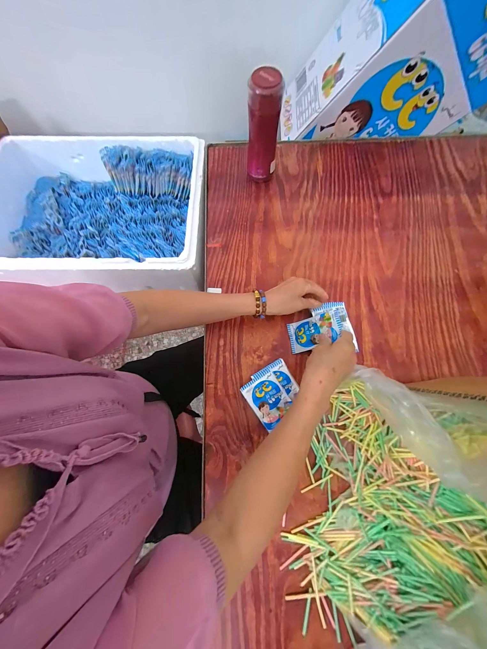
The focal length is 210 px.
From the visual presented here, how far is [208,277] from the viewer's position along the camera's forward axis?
18.93 inches

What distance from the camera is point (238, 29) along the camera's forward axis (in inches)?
18.45

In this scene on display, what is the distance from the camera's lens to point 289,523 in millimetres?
363

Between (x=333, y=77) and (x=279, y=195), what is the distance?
298 millimetres

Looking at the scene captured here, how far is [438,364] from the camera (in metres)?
0.426

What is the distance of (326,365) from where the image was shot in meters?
0.316

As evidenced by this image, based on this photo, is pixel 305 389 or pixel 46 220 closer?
pixel 305 389

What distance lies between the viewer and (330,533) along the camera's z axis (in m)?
0.355

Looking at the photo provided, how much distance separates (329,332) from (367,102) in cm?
58.1

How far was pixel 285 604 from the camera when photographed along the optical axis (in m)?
0.336

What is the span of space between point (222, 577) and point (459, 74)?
96.7 cm

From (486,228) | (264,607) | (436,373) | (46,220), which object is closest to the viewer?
(264,607)

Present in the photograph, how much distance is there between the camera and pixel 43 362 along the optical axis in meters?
0.208

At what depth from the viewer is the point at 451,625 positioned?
0.277m

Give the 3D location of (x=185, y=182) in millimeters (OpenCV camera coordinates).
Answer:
(-171, -416, 618)

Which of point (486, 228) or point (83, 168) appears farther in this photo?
point (83, 168)

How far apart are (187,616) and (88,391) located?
22.3cm

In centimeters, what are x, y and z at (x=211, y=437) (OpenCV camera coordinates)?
(-6.0, 21.4, 40.1)

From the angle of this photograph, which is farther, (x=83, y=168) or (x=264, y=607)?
(x=83, y=168)

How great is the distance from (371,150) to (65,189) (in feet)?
3.016

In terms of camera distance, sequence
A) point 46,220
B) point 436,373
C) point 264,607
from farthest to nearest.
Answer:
point 46,220
point 436,373
point 264,607

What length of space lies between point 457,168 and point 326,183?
350 millimetres

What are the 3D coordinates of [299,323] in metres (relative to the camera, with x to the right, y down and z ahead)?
(0.118, -0.002, 0.444)
